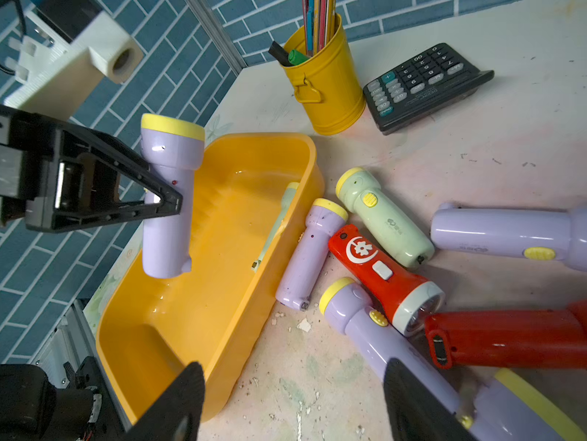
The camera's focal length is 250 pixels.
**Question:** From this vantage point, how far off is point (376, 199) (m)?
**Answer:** Estimated at 0.266 m.

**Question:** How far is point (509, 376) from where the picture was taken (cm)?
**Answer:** Somewhere near 16.0 cm.

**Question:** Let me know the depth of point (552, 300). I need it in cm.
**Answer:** I'd estimate 19.7 cm.

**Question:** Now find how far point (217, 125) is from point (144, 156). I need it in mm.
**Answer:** It's about 492 mm.

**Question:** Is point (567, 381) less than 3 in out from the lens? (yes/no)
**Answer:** No

